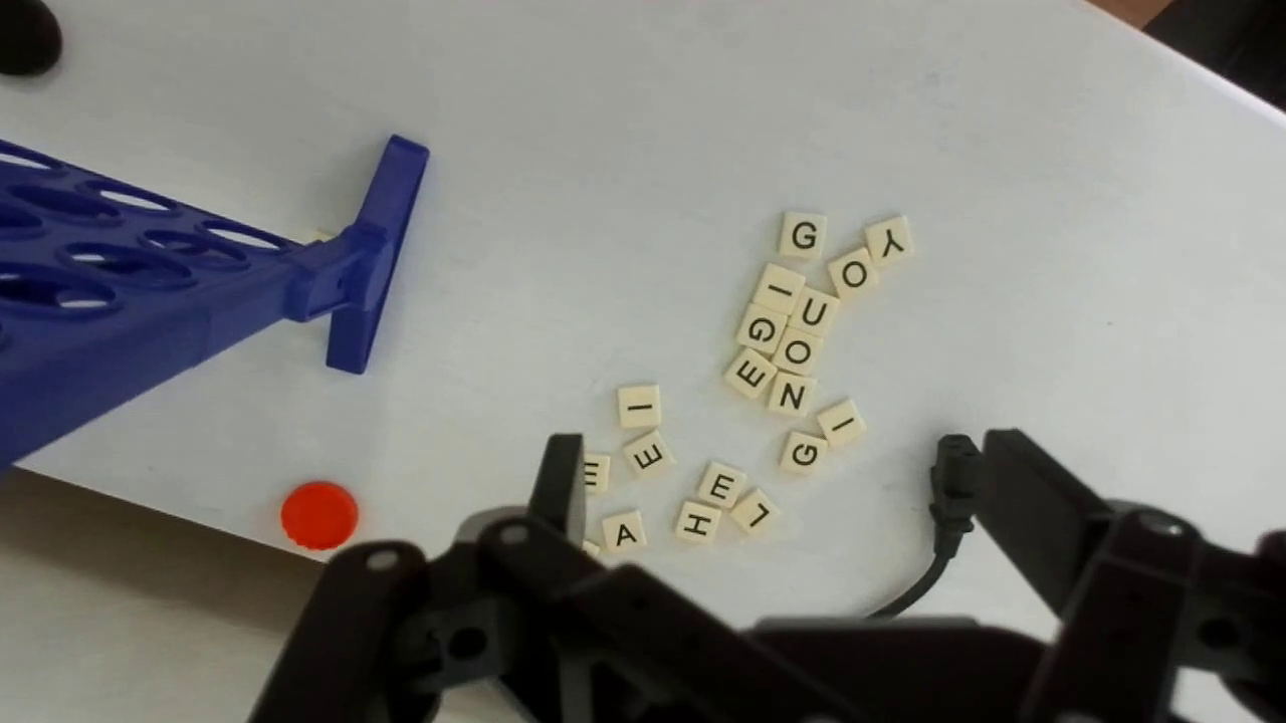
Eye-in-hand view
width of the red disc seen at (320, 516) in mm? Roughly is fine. 35
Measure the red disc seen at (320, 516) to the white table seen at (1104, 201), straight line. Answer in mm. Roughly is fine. 376
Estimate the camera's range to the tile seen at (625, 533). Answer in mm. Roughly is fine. 350
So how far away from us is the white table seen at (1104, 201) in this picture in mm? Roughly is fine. 324
